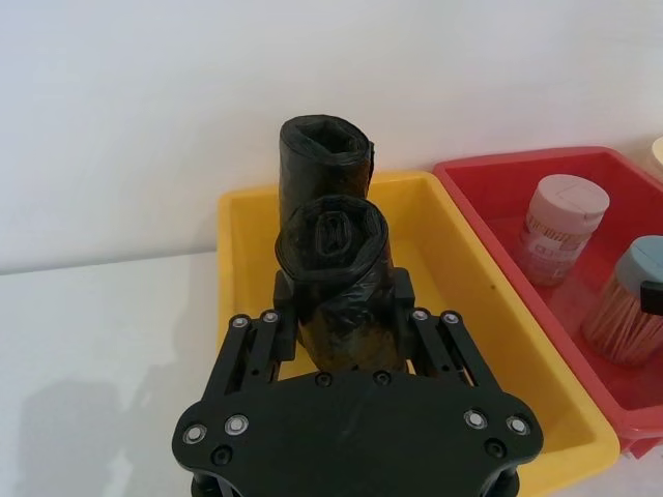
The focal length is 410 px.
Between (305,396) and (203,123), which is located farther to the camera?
(203,123)

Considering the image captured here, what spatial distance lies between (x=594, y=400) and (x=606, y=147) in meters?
0.304

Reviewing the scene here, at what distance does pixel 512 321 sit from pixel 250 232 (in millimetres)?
223

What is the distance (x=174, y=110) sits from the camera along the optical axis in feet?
1.022

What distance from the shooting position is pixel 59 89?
287mm

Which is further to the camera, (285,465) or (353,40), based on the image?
(353,40)

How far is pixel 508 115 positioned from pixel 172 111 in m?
0.285

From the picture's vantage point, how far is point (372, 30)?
297 millimetres

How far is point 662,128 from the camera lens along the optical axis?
402 millimetres

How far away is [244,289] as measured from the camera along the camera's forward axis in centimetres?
33.9

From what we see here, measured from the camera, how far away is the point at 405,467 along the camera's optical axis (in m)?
0.089

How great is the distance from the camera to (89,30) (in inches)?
10.46

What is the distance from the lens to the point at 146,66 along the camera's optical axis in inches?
11.30

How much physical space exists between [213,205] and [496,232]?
0.919 ft

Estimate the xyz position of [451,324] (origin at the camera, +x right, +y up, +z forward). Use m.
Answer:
(0.044, -0.027, 0.149)

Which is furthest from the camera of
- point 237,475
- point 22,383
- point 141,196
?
point 141,196

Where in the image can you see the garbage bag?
(332, 233)

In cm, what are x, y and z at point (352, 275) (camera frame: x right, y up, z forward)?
(0.8, -0.9, 14.8)
